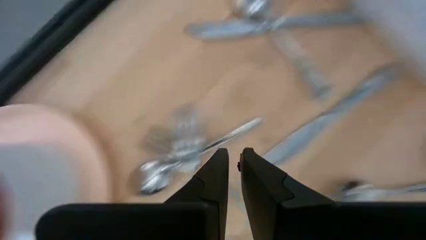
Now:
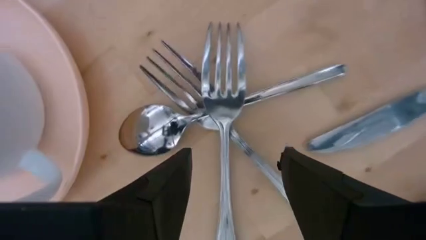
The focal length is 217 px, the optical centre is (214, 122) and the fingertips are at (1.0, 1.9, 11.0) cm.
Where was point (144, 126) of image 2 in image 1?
[143, 177]
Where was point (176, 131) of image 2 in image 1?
[164, 176]
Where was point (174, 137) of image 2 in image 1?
[163, 181]
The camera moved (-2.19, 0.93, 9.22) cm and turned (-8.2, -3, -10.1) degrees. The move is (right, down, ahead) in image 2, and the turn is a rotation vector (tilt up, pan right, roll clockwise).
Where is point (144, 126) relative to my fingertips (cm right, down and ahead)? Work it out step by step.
Same point in image 1: (143, 177)
Lens distortion: small
Without the rotation = (143, 177) rotated by (8.2, 3, 10.1) degrees = (151, 133)
Disparity in x = 151 − 144 = 7 px, too small to triangulate
Depth ≈ 15.6 cm
Right of the camera = (x − centre x) × depth ÷ focal length = (144 − 214) × 15.6 ÷ 217 = -5.0 cm
Down from the camera = (y − centre y) × depth ÷ focal length = (126 − 122) × 15.6 ÷ 217 = 0.3 cm
Offset = (right, down, depth) − fingertips = (-5.0, 0.3, 15.6) − (1.0, 1.9, 11.0) = (-6.0, -1.6, 4.6) cm
Is that point where the fingertips would close? no
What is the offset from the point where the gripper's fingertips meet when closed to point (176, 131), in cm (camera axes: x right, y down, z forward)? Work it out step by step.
Same point in image 1: (164, 176)
Lens distortion: small
Without the rotation = (164, 176) rotated by (8.2, 3, 10.1) degrees = (171, 135)
Disparity in x = 171 − 176 = -5 px, too small to triangulate
Depth ≈ 15.3 cm
Right of the camera = (x − centre x) × depth ÷ focal length = (176 − 214) × 15.3 ÷ 217 = -2.7 cm
Down from the camera = (y − centre y) × depth ÷ focal length = (131 − 122) × 15.3 ÷ 217 = 0.6 cm
Offset = (right, down, depth) − fingertips = (-2.7, 0.6, 15.3) − (1.0, 1.9, 11.0) = (-3.7, -1.3, 4.3) cm
Is that point where the fingertips would close? no
